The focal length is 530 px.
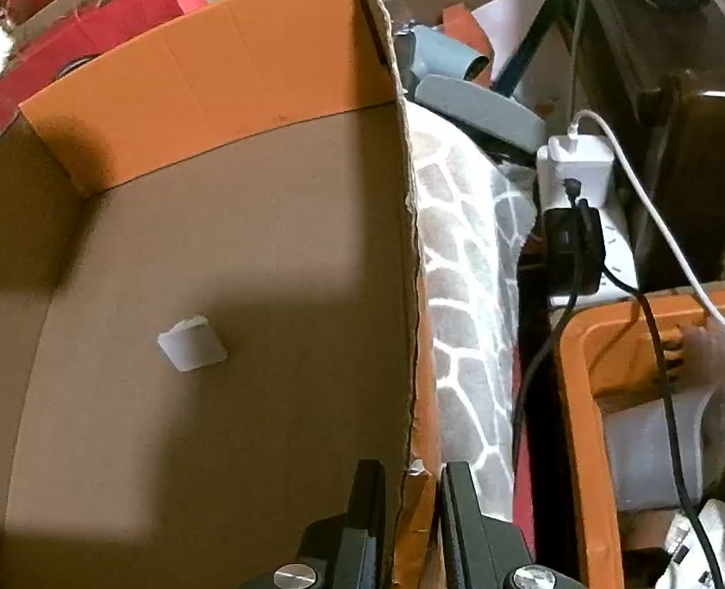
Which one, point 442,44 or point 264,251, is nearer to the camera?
point 264,251

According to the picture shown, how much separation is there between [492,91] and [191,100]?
1.077ft

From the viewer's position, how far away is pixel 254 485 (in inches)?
7.84

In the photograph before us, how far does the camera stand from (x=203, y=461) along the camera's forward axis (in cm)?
21.1

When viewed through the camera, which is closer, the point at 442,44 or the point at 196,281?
the point at 196,281

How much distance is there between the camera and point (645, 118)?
318 millimetres

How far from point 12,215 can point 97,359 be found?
0.12 m

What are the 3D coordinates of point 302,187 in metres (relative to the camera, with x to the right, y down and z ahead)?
(-0.033, -0.057, 0.281)

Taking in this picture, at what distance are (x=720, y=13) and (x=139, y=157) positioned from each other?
45.1 centimetres

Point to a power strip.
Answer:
(616, 257)

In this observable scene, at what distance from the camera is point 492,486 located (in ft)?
0.62

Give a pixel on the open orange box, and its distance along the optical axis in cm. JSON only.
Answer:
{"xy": [216, 50], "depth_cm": 27.0}

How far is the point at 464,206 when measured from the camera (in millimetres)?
262

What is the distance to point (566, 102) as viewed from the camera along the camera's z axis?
50.6cm

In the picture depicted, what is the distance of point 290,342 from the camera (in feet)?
0.75

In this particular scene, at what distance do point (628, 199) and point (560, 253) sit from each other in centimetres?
12.6

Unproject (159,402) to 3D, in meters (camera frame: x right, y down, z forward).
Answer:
(-0.097, 0.049, 0.235)

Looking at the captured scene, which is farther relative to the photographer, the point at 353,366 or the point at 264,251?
the point at 264,251

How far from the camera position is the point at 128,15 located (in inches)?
19.86
